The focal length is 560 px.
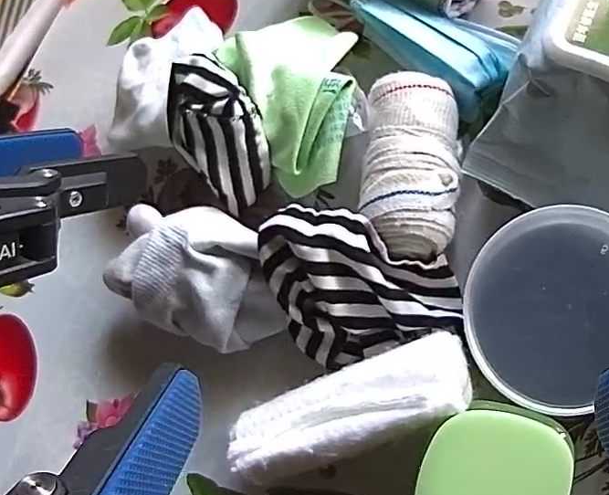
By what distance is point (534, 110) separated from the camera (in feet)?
0.66

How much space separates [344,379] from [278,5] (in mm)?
235

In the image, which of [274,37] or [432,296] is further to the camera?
[274,37]

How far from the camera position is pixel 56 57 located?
388 mm

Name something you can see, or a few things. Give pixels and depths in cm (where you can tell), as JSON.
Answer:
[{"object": "clear lid", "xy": [568, 309]}, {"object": "folded white cloth", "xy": [349, 409], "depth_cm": 19.4}, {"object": "green case", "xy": [492, 484], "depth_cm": 15.5}]

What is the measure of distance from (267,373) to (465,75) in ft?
0.53

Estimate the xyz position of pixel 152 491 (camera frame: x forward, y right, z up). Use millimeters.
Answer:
(98, -30, -46)

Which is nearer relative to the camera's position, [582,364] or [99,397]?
[582,364]

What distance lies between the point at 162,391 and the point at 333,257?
115 millimetres

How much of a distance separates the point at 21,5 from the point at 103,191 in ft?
1.23

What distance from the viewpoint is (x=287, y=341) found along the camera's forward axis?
257 millimetres

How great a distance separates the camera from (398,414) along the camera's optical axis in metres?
0.18

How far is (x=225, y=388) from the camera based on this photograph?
260 mm

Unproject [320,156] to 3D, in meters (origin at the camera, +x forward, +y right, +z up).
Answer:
(0.246, 0.007, 0.040)

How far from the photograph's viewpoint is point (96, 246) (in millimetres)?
315

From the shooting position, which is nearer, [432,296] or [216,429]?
[432,296]

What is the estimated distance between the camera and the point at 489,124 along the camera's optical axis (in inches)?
8.51

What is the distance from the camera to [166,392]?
0.11 m
